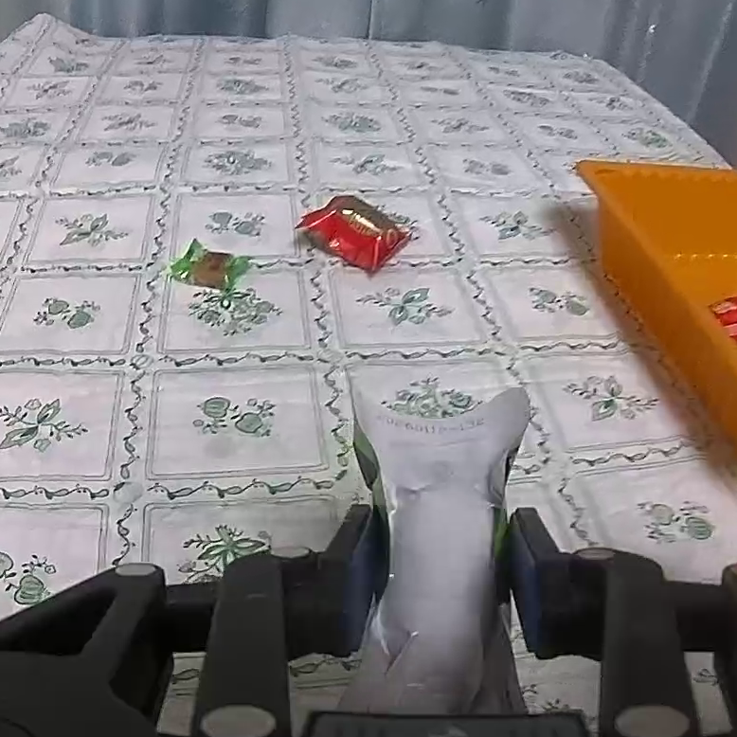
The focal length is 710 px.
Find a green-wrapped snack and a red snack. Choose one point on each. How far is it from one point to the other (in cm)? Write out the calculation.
Green-wrapped snack: at (198, 265), depth ≈ 40.6 cm
Red snack: at (346, 227), depth ≈ 43.7 cm
Difference across the image ≈ 9.0 cm
Depth difference = 43.7 - 40.6 = 3.1 cm
Straight-line distance = √(difference across the image² + depth difference²) = √(9.0² + 3.1²) = 9.5 cm
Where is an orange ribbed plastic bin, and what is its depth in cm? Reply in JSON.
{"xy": [688, 236], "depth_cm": 52.2}
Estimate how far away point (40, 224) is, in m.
0.426
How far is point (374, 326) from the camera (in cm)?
40.8
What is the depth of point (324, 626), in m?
0.094
